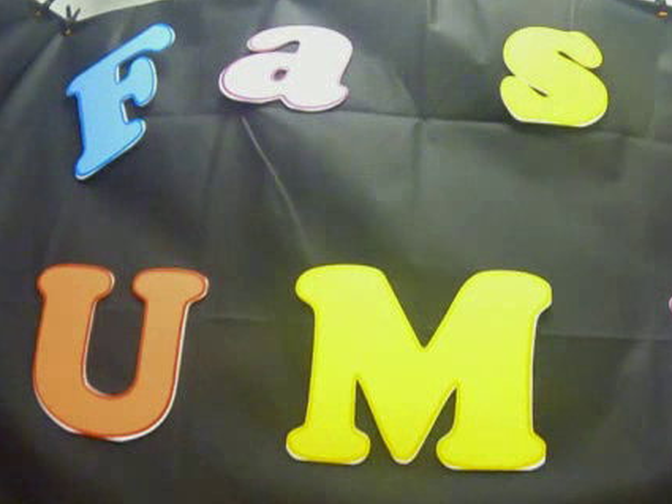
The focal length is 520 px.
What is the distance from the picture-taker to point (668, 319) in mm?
599

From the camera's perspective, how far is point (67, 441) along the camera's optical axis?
2.045 ft

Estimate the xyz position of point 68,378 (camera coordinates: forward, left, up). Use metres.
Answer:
(0.643, 0.392, -0.187)

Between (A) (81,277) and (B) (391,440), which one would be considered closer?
(B) (391,440)

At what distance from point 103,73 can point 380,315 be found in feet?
2.388

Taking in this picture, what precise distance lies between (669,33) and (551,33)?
0.276 metres

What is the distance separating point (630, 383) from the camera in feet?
1.876

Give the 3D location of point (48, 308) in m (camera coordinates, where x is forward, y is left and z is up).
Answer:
(0.684, 0.441, -0.078)

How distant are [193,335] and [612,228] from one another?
617mm

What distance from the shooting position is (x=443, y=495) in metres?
0.550

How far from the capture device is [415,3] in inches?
32.20

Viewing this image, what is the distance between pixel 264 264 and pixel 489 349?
1.072ft

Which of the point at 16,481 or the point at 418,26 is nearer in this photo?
the point at 16,481

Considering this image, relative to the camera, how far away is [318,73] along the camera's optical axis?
0.803 m

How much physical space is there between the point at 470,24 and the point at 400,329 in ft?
2.003

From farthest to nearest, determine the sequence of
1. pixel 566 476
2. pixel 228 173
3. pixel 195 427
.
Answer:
pixel 228 173 → pixel 195 427 → pixel 566 476

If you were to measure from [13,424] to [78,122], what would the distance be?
0.582m

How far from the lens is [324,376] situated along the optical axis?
628mm

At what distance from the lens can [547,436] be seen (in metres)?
0.561

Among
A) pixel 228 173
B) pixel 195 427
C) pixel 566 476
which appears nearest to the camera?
pixel 566 476

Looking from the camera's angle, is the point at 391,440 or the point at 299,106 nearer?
the point at 391,440

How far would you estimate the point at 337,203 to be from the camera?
71.5 cm

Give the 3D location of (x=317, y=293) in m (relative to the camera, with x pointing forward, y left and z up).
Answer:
(0.670, 0.025, -0.061)
